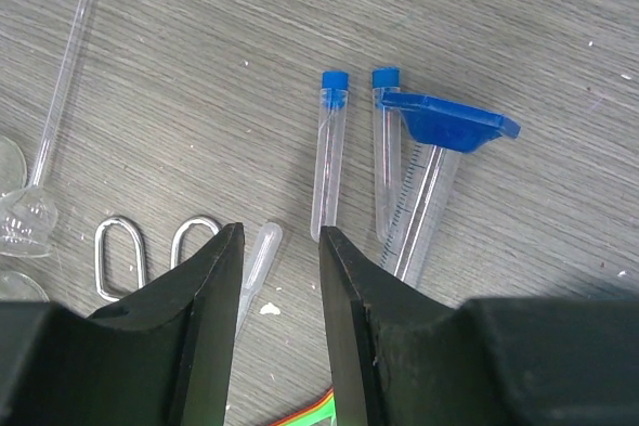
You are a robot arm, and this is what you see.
If the blue cap at (452,125) were nudged slightly to the right from the camera's view, would the blue cap at (452,125) and the blue-capped test tube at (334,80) end up further apart or closer together?
=> further apart
If the blue cap at (452,125) is tapped gently on its left side as the camera sees it, so it shifts a bit, are the blue-capped test tube and the blue cap at (452,125) further apart or closer together afterwards?
=> further apart
